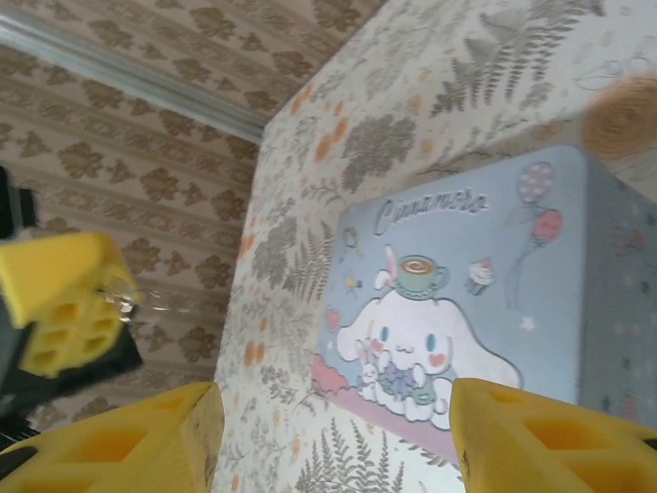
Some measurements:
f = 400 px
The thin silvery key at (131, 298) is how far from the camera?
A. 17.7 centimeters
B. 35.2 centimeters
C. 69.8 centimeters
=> A.
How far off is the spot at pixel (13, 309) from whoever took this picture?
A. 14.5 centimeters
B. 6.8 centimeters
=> A.
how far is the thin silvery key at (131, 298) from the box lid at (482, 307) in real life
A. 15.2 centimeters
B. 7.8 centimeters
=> A.
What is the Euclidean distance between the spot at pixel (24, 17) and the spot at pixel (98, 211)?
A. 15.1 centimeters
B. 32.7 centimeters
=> B.
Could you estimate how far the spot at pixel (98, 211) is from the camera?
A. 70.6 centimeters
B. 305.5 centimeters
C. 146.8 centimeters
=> A.
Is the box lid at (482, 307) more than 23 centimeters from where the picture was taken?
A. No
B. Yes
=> A.
